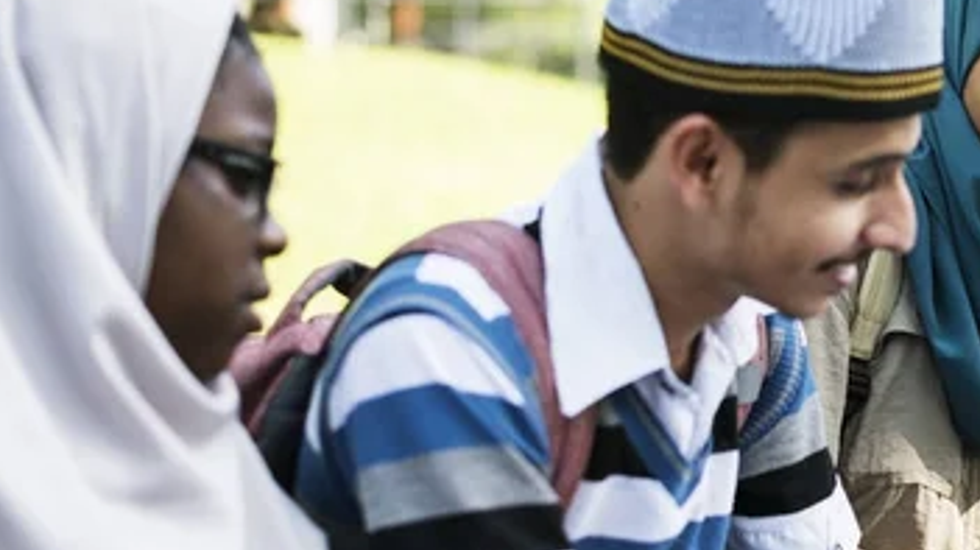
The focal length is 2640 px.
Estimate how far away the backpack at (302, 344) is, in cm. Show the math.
Edge pixels: (239, 410), (594, 410)
Real size: about 28.8 cm
Size in the image = 594 - 239 = 355 px
Depth = focal length * real size / size in the image = 2640 * 28.8 / 355 = 214.2 cm
